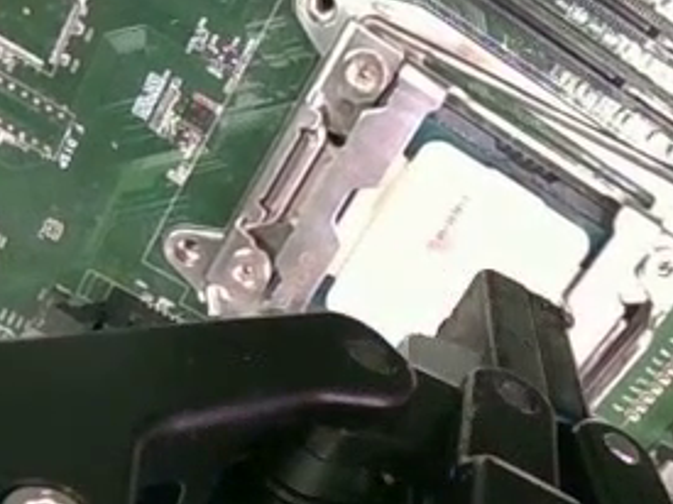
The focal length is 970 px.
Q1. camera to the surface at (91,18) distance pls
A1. The surface at (91,18) sits about 19.3 centimeters away.

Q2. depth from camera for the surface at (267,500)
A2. The surface at (267,500) sits about 10.6 centimeters away.

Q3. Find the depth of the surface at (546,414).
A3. Maybe 11.8 centimeters.

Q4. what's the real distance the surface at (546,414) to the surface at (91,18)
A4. I get 12.1 centimeters.

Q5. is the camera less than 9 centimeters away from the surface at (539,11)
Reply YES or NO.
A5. NO

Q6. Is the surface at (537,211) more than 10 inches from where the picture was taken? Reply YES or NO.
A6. NO

